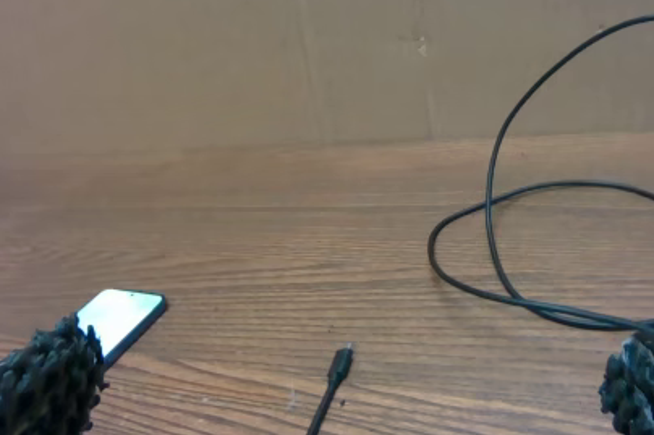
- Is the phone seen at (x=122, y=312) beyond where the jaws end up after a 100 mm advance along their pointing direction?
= Yes
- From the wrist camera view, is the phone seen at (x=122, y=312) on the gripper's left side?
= Yes
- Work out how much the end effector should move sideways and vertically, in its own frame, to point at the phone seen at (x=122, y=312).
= 205 mm left, 220 mm down
